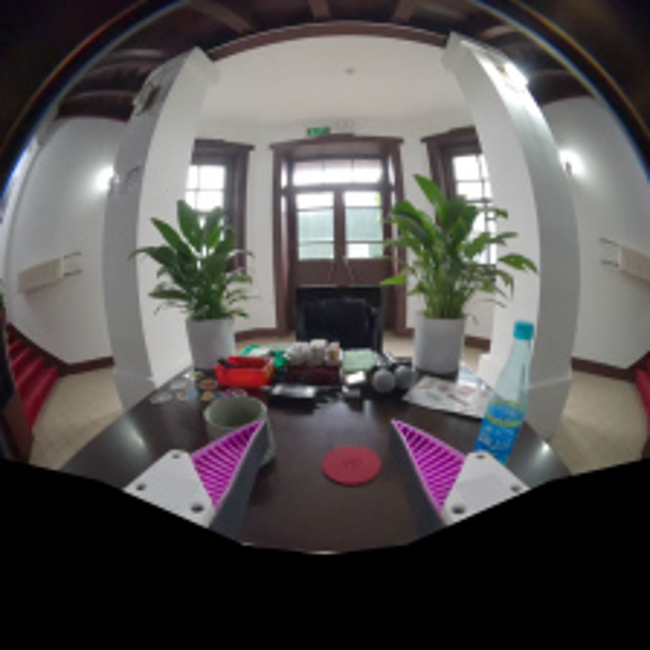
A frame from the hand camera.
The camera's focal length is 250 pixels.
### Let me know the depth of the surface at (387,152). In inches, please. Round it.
121 in

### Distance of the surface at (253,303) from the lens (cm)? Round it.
368 cm

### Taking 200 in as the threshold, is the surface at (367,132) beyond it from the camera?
no

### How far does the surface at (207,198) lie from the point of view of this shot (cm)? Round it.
312 cm

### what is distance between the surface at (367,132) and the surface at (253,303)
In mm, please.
3118 mm

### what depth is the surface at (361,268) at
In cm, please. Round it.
375 cm

